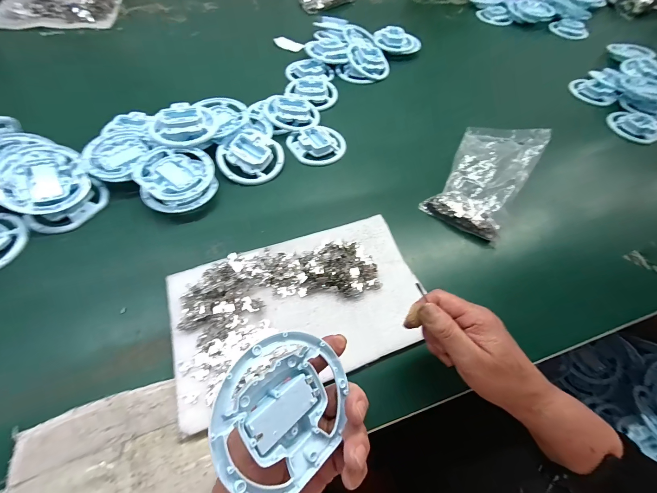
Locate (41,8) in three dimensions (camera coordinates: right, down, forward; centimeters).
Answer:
(-73.4, -60.7, 78.5)

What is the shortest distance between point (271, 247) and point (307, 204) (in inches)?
5.37

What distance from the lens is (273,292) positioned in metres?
0.39

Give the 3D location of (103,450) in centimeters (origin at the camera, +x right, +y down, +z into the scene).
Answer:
(-21.2, 19.3, 29.0)

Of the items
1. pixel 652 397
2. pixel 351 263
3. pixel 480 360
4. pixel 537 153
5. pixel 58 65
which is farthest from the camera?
pixel 58 65

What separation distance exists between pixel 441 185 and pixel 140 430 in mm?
495

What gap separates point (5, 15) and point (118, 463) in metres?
1.08

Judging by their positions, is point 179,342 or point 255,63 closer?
point 179,342

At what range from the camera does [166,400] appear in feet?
1.03

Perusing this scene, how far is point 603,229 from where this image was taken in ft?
2.94

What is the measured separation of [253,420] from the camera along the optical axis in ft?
0.67

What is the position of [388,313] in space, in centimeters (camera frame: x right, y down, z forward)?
(7.5, 8.3, 38.3)

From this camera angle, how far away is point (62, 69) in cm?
78.5

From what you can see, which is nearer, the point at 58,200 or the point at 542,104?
the point at 58,200

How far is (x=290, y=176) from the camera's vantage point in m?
0.53

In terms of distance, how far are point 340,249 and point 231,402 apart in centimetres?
25.9

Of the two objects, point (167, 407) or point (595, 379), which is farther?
point (595, 379)

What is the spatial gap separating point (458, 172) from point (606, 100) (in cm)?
51.7

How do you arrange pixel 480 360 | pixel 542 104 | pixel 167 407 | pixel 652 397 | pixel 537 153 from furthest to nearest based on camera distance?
pixel 542 104 > pixel 652 397 > pixel 537 153 > pixel 167 407 > pixel 480 360

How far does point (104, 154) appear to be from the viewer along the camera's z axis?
1.571 feet

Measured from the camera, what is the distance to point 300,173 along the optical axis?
0.54m

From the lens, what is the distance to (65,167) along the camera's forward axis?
1.448 ft

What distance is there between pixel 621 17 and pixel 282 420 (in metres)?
1.57
